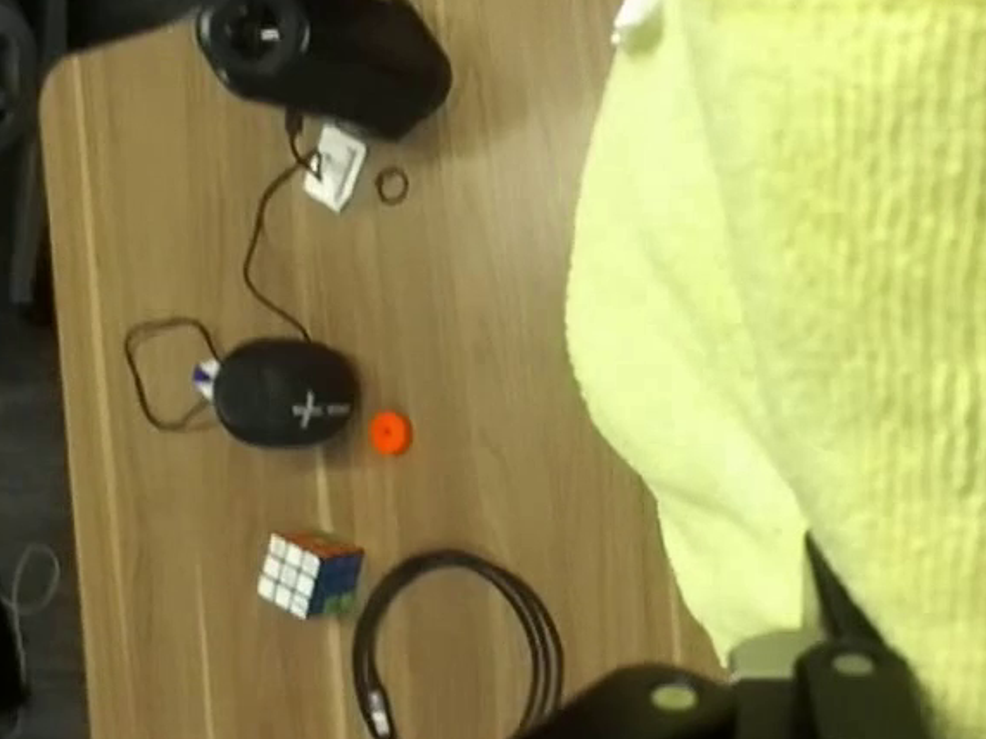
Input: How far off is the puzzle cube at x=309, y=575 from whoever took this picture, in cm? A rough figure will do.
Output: About 108 cm
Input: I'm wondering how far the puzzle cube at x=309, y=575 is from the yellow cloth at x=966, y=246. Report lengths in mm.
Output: About 1032 mm
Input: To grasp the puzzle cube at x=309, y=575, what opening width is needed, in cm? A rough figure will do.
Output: About 8 cm
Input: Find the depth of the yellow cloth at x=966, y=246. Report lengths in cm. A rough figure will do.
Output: About 12 cm
